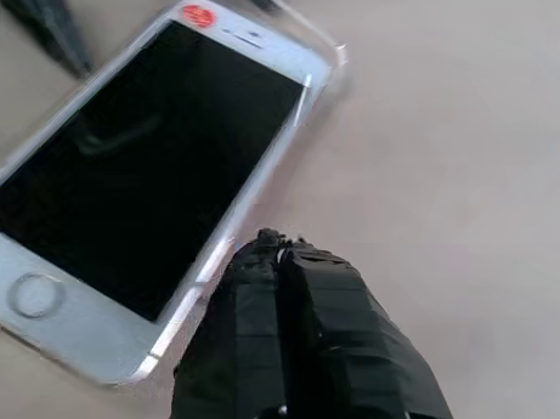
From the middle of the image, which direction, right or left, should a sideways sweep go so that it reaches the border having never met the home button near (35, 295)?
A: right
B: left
A

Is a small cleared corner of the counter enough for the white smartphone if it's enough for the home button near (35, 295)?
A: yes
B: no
B

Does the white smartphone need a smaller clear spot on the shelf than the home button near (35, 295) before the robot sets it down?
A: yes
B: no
B

